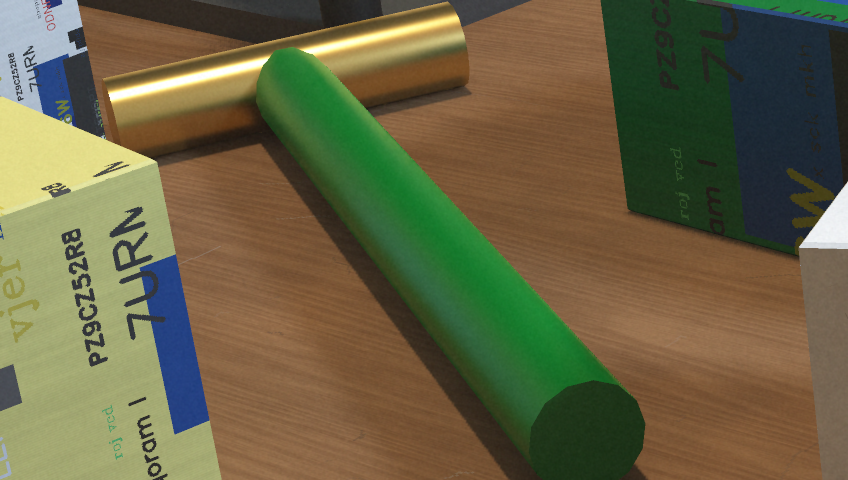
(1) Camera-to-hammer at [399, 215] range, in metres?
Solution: 0.59 meters
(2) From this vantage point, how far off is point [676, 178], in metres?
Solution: 0.62 meters
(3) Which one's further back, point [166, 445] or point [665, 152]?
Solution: Point [665, 152]
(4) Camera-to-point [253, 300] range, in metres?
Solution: 0.62 meters
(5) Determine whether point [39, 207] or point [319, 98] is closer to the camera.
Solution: Point [39, 207]
